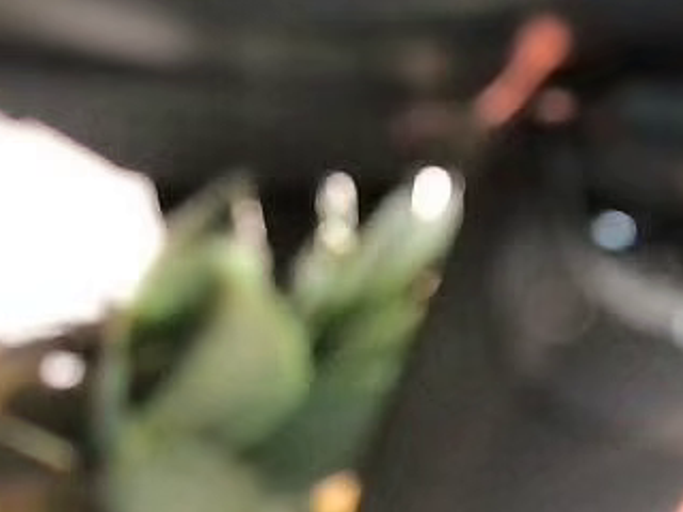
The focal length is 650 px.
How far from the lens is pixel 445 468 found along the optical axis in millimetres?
62

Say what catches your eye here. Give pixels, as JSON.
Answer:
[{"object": "green crown", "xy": [223, 412]}]

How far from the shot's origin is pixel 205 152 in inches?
2.74

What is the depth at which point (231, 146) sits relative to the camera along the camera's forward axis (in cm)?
6.9

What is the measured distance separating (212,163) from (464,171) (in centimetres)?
2.6

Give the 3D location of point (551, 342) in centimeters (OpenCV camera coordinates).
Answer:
(1.7, 0.7, 5.1)

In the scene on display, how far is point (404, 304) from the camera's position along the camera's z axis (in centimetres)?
11.4

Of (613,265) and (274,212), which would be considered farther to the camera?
(274,212)

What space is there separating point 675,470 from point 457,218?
0.031m

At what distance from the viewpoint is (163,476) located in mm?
100

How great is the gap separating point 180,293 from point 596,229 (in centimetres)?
6.6

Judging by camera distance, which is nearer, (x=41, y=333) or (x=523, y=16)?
(x=523, y=16)

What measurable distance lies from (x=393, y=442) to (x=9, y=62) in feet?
0.168

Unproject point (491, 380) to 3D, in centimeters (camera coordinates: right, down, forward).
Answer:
(1.3, 1.1, 5.5)

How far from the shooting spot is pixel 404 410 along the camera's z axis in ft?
0.226

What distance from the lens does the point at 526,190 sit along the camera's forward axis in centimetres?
5.6

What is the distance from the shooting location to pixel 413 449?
2.60 inches

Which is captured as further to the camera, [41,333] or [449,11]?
[41,333]
